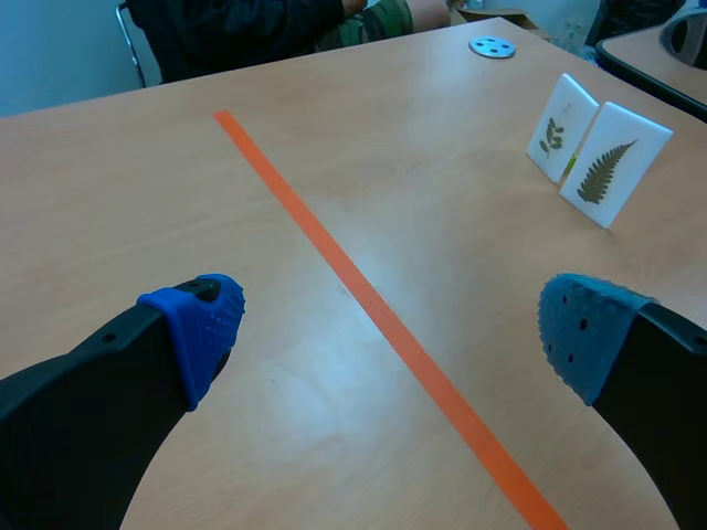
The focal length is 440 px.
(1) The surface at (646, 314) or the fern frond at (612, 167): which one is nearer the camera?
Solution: The surface at (646, 314) sits closer.
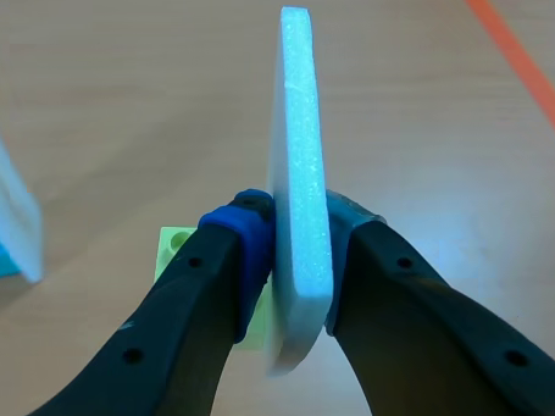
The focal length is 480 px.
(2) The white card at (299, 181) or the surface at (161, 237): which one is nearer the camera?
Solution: The white card at (299, 181) sits closer.
